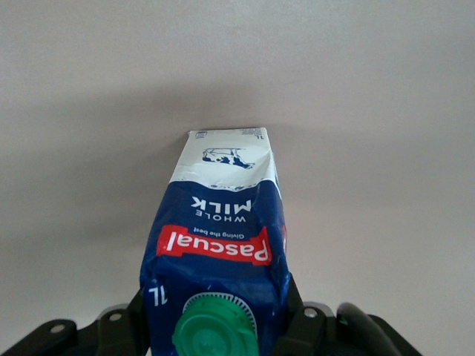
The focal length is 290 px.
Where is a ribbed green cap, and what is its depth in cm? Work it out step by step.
Position in the image: (215, 328)
Edge pixels: (176, 324), (253, 324)
Apparent size = 253 - 176 = 77 px
True size ≈ 3.0 cm
Distance from the camera = focal length × true size / apparent size = 290 × 3.0 / 77 = 11.3 cm
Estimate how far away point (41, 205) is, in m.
0.306
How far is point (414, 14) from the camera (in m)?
0.256
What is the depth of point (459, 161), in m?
0.318
